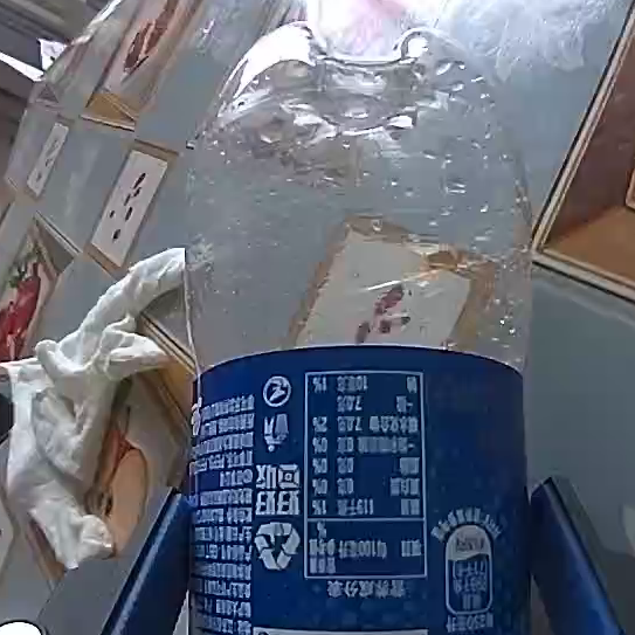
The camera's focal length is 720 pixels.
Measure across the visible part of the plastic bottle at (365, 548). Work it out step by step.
True size ≈ 5.1 cm
Edge pixels: (194, 548), (523, 548)
Size in pixels = 523 - 194 = 329 px
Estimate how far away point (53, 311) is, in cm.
38.9
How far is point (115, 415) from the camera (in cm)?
29.4
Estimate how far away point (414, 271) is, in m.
0.124
